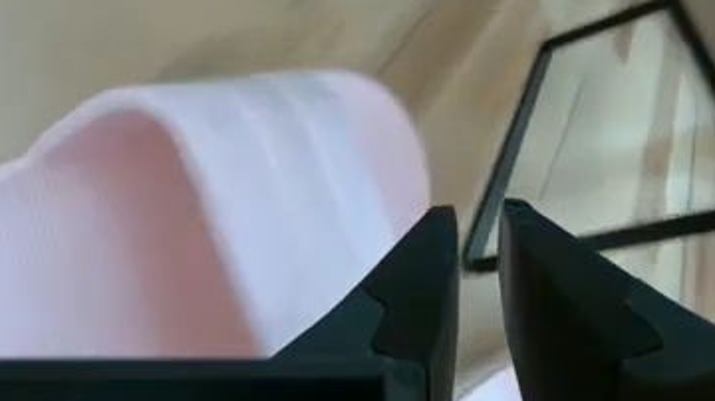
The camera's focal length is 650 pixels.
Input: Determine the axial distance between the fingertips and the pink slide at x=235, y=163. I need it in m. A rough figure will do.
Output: About 0.04m along the axis.
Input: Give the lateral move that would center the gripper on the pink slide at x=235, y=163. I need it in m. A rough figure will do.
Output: It's 0.05m to the left.
